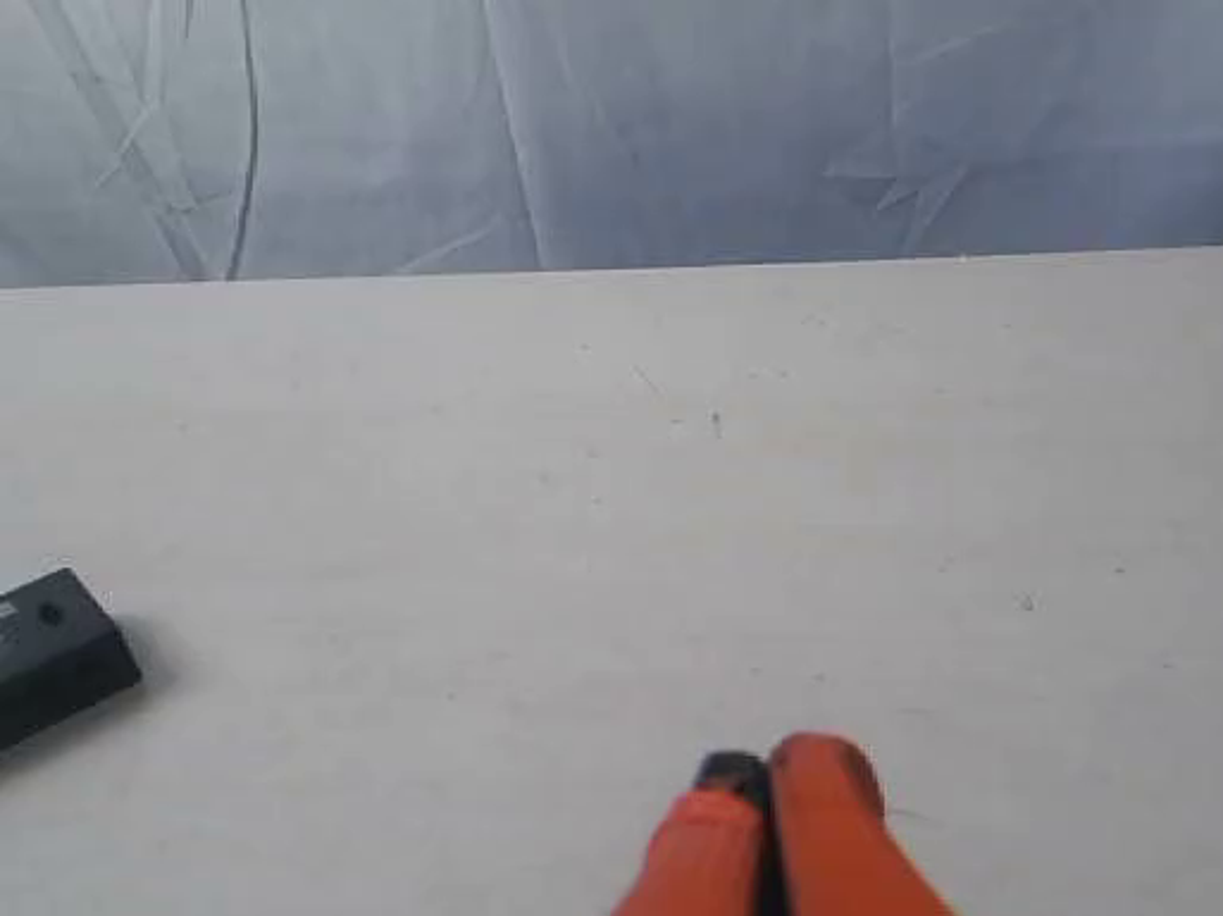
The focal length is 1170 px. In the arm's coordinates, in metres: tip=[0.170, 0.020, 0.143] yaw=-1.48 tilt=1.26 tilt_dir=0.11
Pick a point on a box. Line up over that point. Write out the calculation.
Box: pixel (60, 657)
Going straight down, the gripper lands: below the image
Offset right in the image ≈ -0.236 m
Offset up in the image ≈ 0.209 m
Image right, in the arm's axes = (cos(yaw), sin(yaw)) = (cos(-1.48), sin(-1.48)) = (0.091, -0.996)
Image up, in the arm's axes = (-sin(yaw), cos(yaw)) = (0.996, 0.091)
Move = offset right × image right + offset up × image up = -0.236 × (0.091, -0.996) + 0.209 × (0.996, 0.091) = (0.187, 0.254) m
Target = tip + move = (0.170, 0.020) + (0.187, 0.254) = (0.357, 0.274) m
Length of the move = √(0.187² + 0.254²) = 0.315 m
Lined up before the move (within 0.02 m)? 0.315 ≥ 0.02, so no
